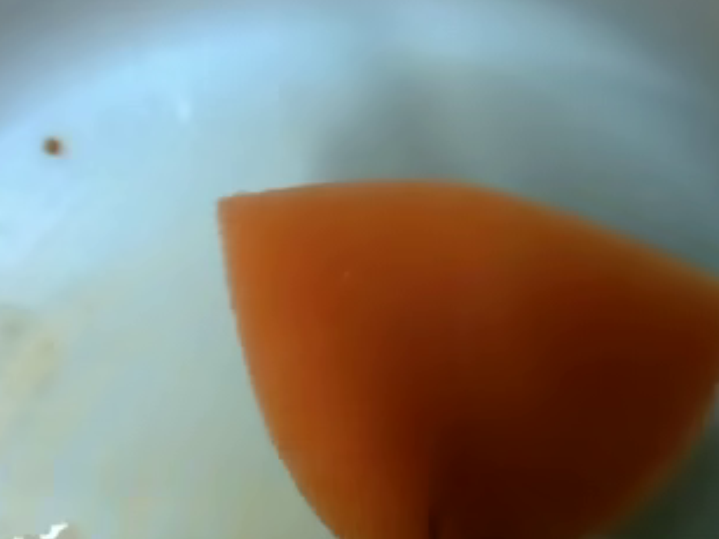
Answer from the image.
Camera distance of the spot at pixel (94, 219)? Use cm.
9.9 cm
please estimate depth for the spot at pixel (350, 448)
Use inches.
3.8 in
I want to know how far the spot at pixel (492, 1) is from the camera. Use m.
0.099 m
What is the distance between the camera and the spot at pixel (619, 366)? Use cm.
11.1 cm
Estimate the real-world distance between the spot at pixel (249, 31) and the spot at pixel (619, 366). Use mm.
70 mm
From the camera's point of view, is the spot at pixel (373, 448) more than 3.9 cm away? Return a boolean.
True
